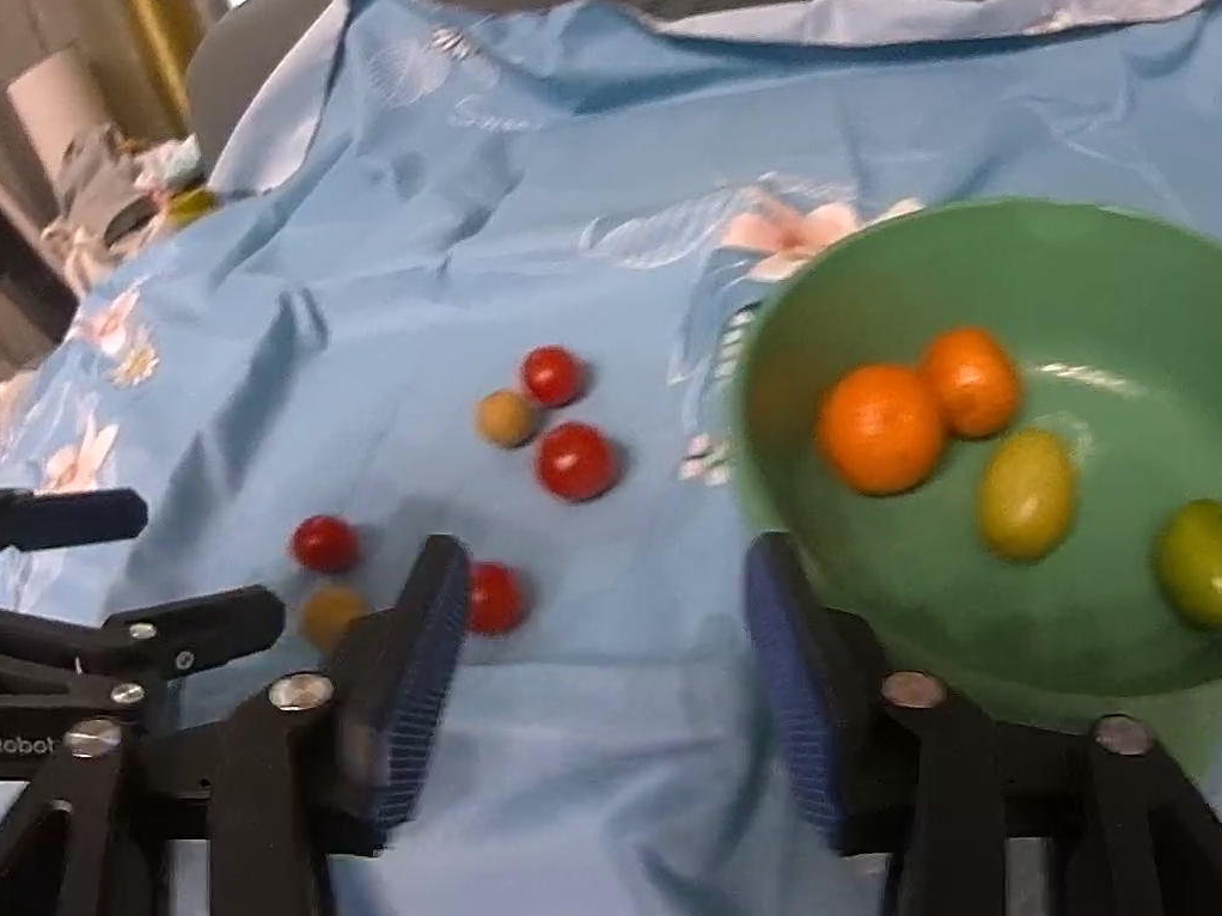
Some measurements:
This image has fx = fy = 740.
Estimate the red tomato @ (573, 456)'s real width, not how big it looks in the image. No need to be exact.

Somewhere near 3 cm.

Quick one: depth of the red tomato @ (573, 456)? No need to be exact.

It's 28 cm away.

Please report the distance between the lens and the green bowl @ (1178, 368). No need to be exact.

It's about 22 cm away.

